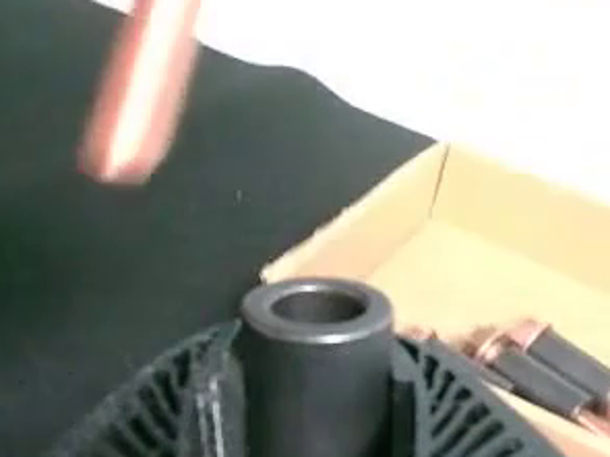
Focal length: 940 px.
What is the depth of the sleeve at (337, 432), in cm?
12.4
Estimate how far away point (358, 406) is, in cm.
12.1
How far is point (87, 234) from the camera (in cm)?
39.2
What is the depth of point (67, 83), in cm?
49.8
